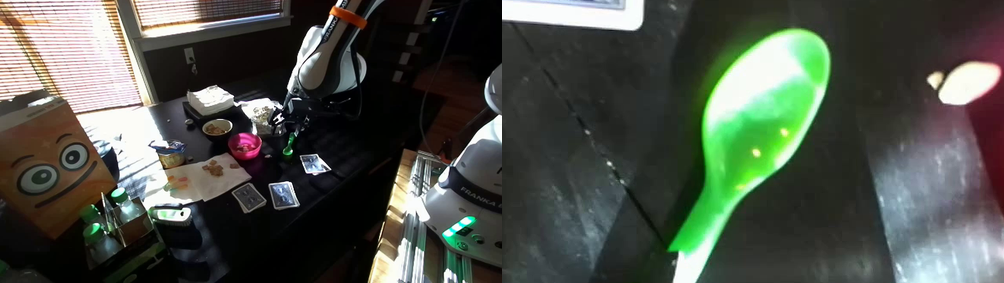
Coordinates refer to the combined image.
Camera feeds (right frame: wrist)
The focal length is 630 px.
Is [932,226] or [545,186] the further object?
[932,226]

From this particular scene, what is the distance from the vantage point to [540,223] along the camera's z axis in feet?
0.646

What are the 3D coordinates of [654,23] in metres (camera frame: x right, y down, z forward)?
(-0.028, -0.034, 0.185)

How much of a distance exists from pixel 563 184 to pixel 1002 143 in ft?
0.513

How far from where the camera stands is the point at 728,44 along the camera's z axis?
0.193 meters

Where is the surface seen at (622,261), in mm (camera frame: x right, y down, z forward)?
(-45, 41, 210)

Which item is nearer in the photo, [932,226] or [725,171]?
[725,171]

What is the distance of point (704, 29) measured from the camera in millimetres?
189

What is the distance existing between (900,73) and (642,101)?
0.086 metres

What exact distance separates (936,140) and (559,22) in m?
0.132

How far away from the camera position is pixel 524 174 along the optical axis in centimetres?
19.0

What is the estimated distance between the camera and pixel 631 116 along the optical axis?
0.631 ft

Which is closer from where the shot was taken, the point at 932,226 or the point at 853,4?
the point at 853,4

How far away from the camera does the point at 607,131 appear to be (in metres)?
0.192

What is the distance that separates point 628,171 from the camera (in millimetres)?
199

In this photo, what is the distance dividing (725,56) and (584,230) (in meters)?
0.073

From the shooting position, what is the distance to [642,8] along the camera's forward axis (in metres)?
0.182
